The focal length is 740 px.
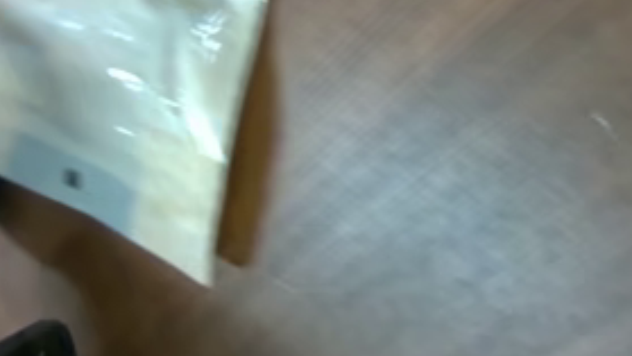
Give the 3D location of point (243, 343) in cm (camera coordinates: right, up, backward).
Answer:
(-2.4, -5.9, -28.0)

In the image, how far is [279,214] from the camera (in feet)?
0.84

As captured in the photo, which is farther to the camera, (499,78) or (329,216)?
(329,216)

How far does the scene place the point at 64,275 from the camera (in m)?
0.35

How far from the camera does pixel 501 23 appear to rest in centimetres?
18.6

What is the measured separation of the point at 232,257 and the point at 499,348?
0.352 ft

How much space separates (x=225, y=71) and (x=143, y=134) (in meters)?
0.04

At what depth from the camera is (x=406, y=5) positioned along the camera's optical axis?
0.20 metres

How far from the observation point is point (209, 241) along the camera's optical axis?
27.9cm

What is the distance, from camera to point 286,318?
262mm

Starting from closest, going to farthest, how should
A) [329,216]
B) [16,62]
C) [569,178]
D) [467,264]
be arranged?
1. [569,178]
2. [467,264]
3. [329,216]
4. [16,62]

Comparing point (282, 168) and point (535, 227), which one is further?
point (282, 168)

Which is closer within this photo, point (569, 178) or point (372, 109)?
point (569, 178)

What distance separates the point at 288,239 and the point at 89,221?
0.12m

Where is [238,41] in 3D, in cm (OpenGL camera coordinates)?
(-2.5, 4.6, -25.1)

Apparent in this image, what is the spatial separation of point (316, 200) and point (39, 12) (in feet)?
0.47

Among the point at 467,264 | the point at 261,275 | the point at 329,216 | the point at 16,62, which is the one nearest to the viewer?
the point at 467,264

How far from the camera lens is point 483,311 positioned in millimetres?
209

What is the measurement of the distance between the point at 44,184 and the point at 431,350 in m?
0.18

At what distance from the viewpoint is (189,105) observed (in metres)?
0.26

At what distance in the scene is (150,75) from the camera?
0.908 ft

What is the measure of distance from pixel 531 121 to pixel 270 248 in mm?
109

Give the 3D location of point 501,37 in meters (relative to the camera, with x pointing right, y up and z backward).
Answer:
(0.049, 0.037, -0.187)
